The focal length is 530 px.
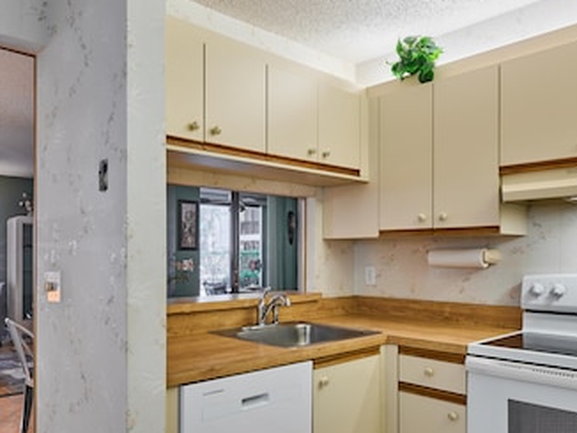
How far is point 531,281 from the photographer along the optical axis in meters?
2.48

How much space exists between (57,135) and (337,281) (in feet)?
6.15

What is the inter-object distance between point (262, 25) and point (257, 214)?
1.06m

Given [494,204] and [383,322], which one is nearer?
[494,204]

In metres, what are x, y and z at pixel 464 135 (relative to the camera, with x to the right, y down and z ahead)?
(0.82, -0.37, 2.57)

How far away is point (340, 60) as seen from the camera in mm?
3367

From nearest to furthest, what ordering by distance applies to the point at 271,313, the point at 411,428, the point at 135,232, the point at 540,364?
the point at 135,232
the point at 540,364
the point at 411,428
the point at 271,313

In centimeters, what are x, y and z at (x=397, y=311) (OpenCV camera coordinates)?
(63, 56, 307)

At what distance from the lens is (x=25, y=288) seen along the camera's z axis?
23.5 ft

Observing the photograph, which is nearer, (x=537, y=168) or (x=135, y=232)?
(x=135, y=232)

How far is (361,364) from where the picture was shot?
90.7 inches

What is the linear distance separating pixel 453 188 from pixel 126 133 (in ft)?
5.48

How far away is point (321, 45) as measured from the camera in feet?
10.3

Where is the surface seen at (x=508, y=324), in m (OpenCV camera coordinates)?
(1.08, 0.54, 2.62)

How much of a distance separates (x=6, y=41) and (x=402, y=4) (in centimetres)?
179

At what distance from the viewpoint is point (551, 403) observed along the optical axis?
1.91 meters

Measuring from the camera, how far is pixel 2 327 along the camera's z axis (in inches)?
277

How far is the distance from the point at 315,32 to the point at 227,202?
1.09 m

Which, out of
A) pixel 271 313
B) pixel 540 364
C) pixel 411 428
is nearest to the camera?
pixel 540 364

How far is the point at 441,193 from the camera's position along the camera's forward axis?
264 centimetres

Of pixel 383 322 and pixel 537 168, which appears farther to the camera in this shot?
pixel 383 322

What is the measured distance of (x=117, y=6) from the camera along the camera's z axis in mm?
1537

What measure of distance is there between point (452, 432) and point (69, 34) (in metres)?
2.10
